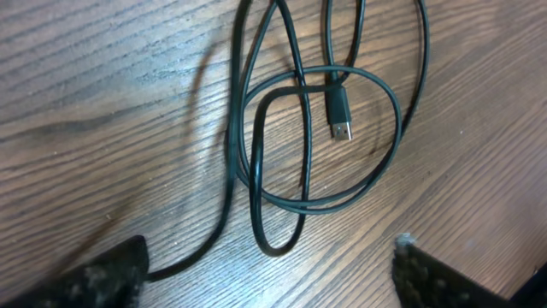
Depth estimate for pixel (x=450, y=151), please. Answer in inches.
around 10.3 inches

What distance separates pixel (x=317, y=222) from the camera in inches?
around 8.3 inches

Range to pixel (x=375, y=239) in inches?
around 9.3 inches

In this picture, how far from the camera is pixel (x=16, y=162) in inches?
around 5.5 inches

Based on this photo, what's the distance between pixel (x=375, y=239) and pixel (x=16, y=162) in inches?
around 9.7 inches

i need the depth for pixel (x=14, y=131)
Answer in inches.
around 5.4 inches

